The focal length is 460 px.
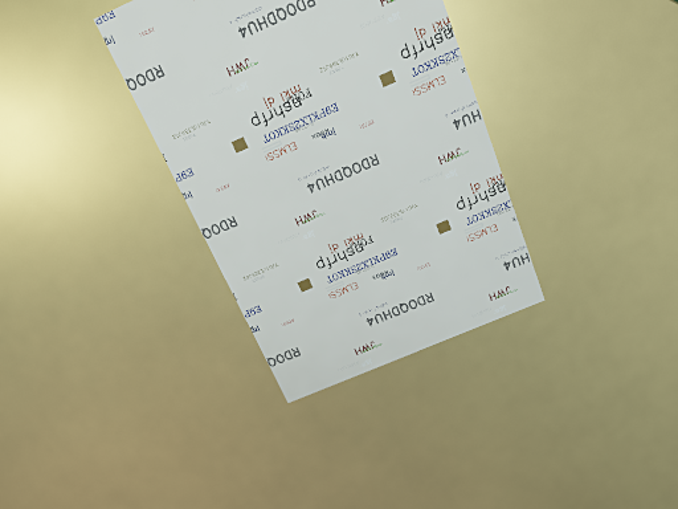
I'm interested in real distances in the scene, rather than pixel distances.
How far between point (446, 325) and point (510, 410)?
0.296 feet

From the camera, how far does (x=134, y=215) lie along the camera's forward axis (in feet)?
1.051

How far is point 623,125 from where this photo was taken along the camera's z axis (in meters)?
0.313

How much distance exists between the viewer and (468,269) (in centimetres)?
33.4

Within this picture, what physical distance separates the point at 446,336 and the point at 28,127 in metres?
0.327

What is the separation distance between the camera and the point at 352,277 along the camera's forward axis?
333 millimetres

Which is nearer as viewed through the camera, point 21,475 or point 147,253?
point 147,253

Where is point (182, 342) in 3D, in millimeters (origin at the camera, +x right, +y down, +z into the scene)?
(-118, 66, 343)

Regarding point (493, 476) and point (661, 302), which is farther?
point (493, 476)

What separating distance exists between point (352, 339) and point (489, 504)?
0.187m

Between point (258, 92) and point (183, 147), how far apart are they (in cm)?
6.4

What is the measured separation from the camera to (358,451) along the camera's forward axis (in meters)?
0.367

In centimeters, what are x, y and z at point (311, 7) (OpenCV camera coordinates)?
(-1.7, -15.8, 29.2)

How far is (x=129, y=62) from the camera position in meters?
0.297

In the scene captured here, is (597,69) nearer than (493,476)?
Yes

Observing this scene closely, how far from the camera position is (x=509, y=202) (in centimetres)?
32.3

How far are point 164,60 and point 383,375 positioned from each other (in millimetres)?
270

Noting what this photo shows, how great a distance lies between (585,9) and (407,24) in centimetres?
11.6

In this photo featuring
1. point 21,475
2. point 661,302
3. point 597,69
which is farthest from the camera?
point 21,475

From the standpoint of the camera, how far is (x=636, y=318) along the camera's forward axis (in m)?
0.345

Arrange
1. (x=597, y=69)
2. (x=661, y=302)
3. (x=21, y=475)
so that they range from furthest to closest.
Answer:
(x=21, y=475) > (x=661, y=302) > (x=597, y=69)

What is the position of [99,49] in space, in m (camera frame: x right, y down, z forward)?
(-0.155, -0.132, 0.296)

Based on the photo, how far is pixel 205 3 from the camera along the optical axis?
29.0 cm
